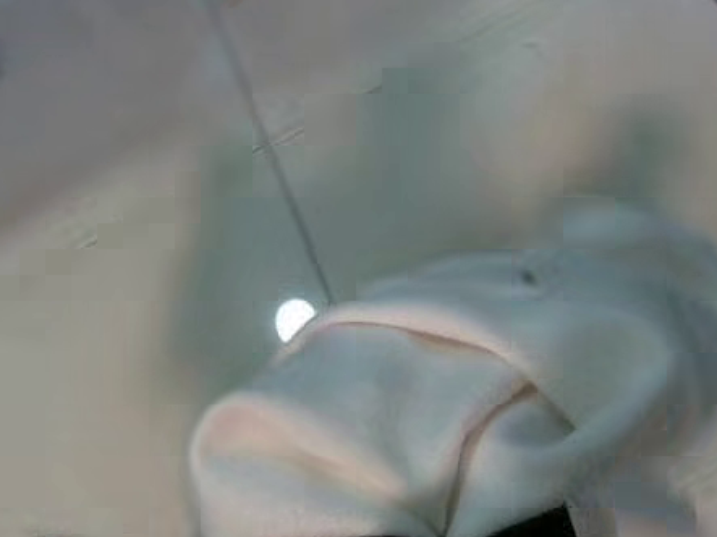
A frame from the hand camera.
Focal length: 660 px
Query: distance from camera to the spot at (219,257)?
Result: Roughly 83.5 cm.
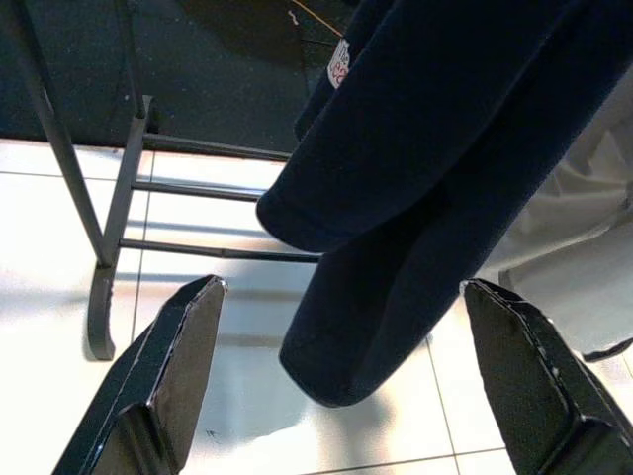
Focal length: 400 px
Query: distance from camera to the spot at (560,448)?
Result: Roughly 6.8 cm.
